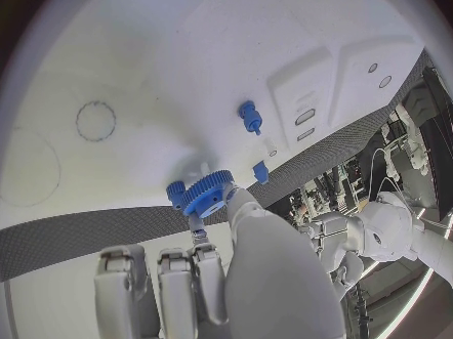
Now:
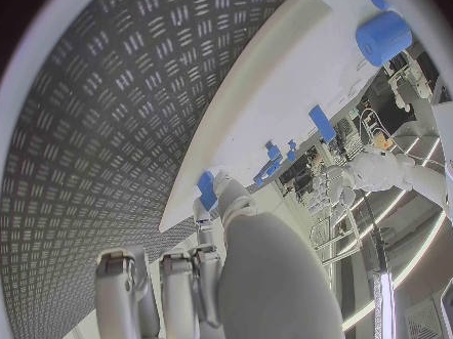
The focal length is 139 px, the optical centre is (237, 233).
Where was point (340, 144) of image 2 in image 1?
[331, 197]
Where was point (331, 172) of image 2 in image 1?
[330, 222]
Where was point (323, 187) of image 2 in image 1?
[313, 245]
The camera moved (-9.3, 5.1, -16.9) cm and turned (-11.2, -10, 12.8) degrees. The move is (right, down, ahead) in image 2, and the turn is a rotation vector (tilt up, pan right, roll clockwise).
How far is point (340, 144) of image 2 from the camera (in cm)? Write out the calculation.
In image 1: (331, 197)
Lens distortion: too large to triangulate
Depth by eye ≈ 64.0 cm
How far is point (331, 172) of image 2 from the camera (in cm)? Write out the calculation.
In image 1: (330, 222)
Lens distortion: too large to triangulate
Depth by eye ≈ 34.2 cm
